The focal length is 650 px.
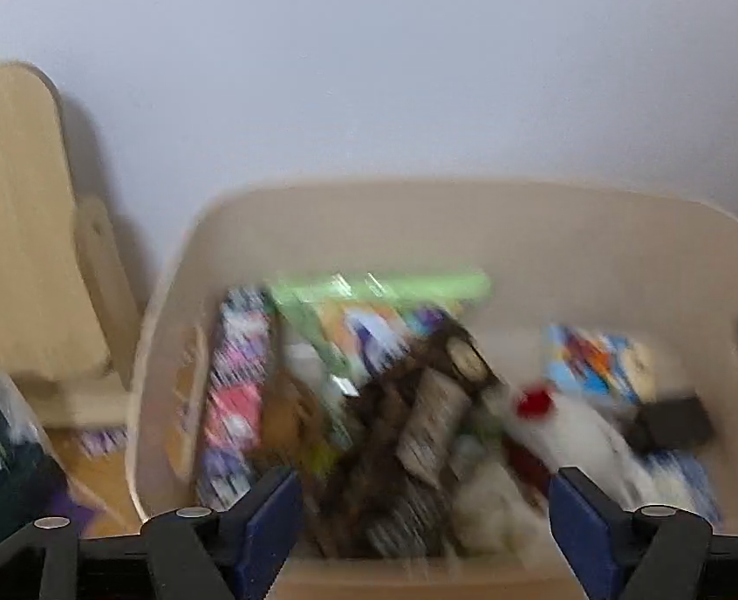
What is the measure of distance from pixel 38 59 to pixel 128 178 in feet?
0.308

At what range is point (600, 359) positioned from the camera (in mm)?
371

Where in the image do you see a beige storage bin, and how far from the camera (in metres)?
(692, 277), 0.360 metres

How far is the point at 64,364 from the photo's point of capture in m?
0.358

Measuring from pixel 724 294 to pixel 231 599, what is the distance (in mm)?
354

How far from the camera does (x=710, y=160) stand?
1.270 ft

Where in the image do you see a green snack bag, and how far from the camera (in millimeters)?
(379, 304), 356 millimeters

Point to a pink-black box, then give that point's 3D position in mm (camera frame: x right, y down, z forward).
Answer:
(239, 383), at (-61, 38, 299)

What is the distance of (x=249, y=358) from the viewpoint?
12.20 inches

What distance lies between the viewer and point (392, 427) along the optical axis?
0.264 meters

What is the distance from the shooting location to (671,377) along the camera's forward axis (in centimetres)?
36.7

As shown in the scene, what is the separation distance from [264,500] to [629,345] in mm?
320

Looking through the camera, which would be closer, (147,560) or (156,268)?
(147,560)

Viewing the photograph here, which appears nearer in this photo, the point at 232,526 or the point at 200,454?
the point at 232,526

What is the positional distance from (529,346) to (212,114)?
0.760 ft

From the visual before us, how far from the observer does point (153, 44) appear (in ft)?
1.006

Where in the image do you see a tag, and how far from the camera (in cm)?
[422,418], 26.5 cm

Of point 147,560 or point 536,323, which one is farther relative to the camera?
point 536,323

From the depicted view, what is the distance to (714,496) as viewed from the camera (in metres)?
0.316

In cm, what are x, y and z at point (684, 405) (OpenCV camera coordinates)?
(18.0, 6.0, 33.7)

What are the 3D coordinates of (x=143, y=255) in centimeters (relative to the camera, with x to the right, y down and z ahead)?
(-14.1, -2.9, 38.9)
